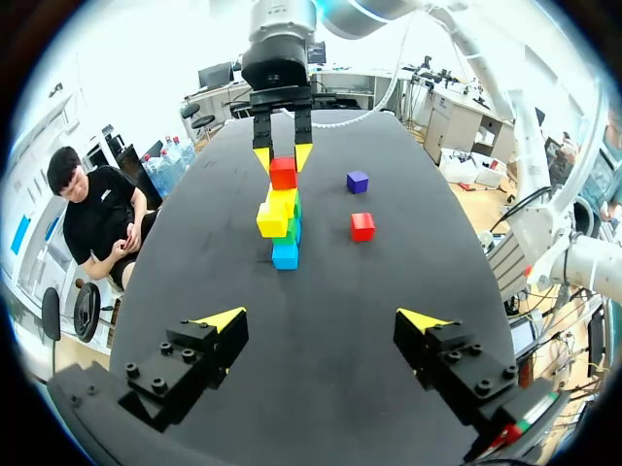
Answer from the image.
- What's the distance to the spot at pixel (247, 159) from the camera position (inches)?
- 18.9 inches
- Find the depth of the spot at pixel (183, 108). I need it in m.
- 1.848 meters
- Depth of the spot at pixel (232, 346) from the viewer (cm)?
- 8.0 centimeters
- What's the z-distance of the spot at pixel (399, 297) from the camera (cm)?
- 25.3 centimeters
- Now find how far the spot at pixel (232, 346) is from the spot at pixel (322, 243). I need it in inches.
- 9.5 inches
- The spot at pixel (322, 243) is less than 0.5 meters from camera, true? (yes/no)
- yes
